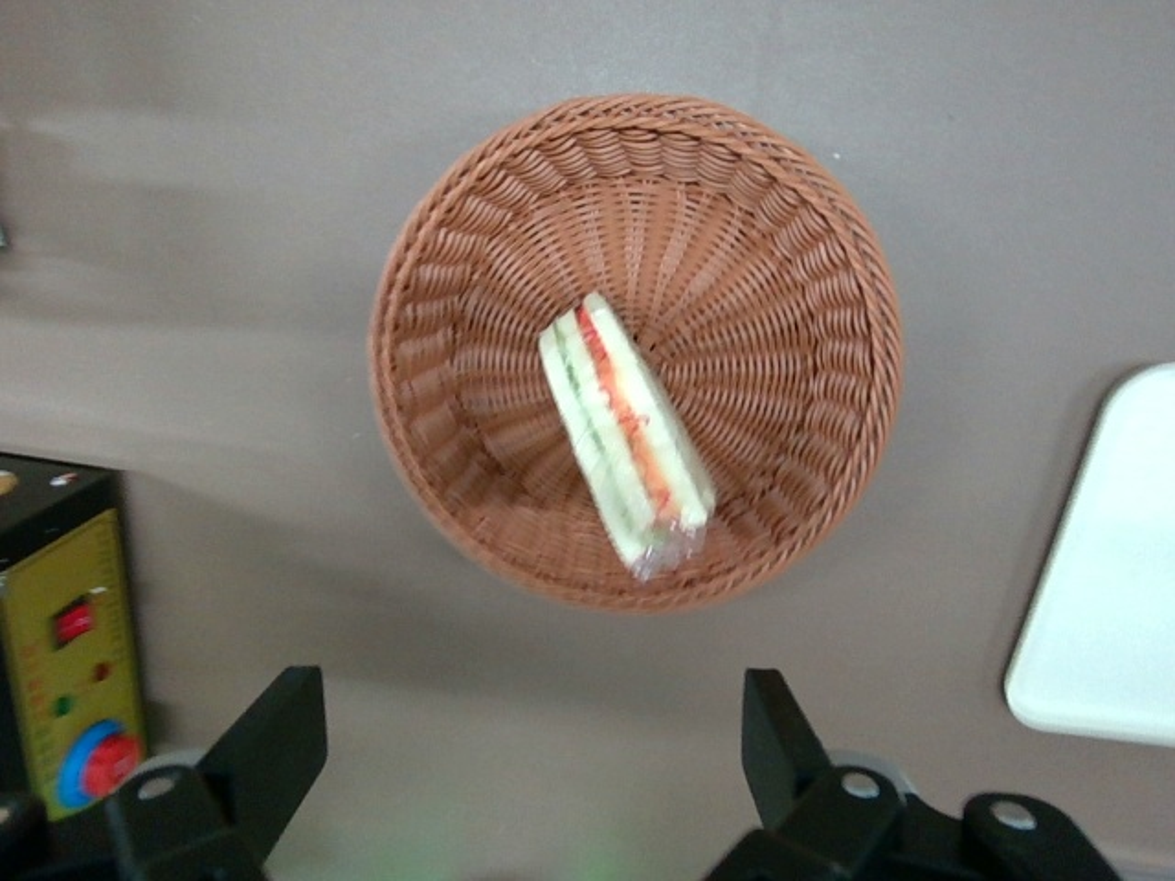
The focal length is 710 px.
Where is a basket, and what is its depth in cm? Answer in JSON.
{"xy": [459, 368], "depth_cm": 44.5}
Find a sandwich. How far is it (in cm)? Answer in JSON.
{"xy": [621, 430], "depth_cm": 36.6}
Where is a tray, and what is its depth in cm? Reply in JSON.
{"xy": [1102, 569], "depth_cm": 46.9}
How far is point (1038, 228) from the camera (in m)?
0.40
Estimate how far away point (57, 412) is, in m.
0.49
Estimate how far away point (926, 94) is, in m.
0.38
